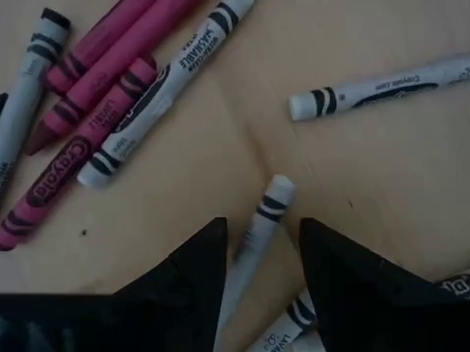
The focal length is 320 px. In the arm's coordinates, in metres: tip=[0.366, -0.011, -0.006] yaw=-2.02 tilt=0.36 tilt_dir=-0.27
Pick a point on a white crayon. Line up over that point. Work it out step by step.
White crayon: at (280, 190)
Spot straight below the gripper: (267, 234)
Gap right in the image ≈ 0.005 m
Gap up in the image ≈ 0.016 m
Image right, in the arm's axes = (cos(yaw), sin(yaw)) = (cos(-2.02), sin(-2.02)) = (-0.434, -0.901)
Image up, in the arm's axes = (-sin(yaw), cos(yaw)) = (0.901, -0.434)
Move = gap right × image right + gap up × image up = 0.005 × (-0.434, -0.901) + 0.016 × (0.901, -0.434) = (0.012, -0.011) m
New position = tip + move = (0.366, -0.011) + (0.012, -0.011) = (0.378, -0.022) m
Distance to move = √(0.012² + (-0.011)²) = 0.016 m
Lined up before moving (within 0.02 m)? 0.016 < 0.02, so yes
